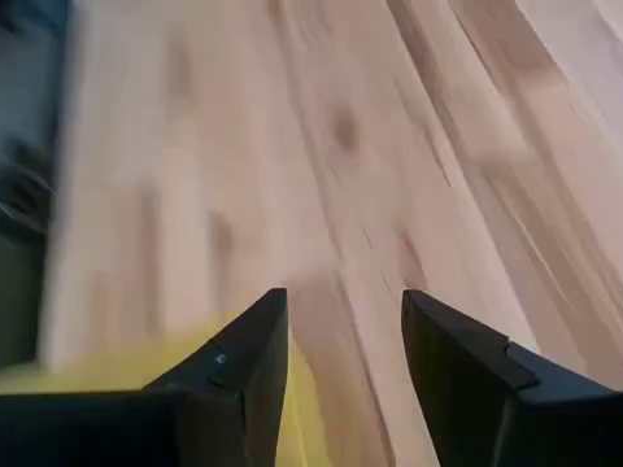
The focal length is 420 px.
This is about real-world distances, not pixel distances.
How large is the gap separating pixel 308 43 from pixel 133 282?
0.782 ft

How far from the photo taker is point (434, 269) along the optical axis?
252mm

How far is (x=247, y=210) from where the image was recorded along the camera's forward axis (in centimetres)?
30.4

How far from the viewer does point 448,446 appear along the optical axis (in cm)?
8.1

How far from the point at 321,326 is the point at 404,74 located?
196 millimetres

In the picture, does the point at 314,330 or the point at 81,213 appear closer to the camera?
the point at 314,330

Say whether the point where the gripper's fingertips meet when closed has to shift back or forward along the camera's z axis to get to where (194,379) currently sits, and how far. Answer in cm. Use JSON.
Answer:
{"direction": "back", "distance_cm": 4.7}

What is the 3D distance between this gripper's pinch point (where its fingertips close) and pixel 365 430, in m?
0.147

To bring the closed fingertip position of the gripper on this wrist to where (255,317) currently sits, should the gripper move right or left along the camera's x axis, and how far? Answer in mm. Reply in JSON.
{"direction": "left", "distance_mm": 23}

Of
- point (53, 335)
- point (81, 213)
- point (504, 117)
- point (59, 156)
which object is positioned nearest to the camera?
point (504, 117)

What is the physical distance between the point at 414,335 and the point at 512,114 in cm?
23.8

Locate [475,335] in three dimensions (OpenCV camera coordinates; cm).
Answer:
(3.1, 1.9, 7.9)

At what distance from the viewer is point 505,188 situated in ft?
0.854

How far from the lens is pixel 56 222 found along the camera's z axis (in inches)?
13.70

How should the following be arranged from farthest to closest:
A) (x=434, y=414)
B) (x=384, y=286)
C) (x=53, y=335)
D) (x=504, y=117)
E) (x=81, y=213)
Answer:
(x=81, y=213), (x=53, y=335), (x=504, y=117), (x=384, y=286), (x=434, y=414)

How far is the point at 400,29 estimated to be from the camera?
0.337 metres

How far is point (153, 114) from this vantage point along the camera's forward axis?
0.371 metres

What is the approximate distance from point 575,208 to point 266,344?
0.237 m

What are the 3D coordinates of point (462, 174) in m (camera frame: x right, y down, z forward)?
(0.098, -0.038, 0.272)

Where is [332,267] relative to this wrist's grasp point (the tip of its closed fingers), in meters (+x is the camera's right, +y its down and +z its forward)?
(0.002, 0.003, 0.160)

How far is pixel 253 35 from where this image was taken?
0.379 m

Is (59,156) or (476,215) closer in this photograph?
(476,215)

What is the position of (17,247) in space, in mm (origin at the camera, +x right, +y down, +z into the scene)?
(-240, 11, 345)

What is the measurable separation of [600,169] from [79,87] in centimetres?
44.6

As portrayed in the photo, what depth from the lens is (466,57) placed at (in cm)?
30.9

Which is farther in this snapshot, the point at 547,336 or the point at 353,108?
the point at 353,108

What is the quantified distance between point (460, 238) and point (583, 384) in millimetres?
201
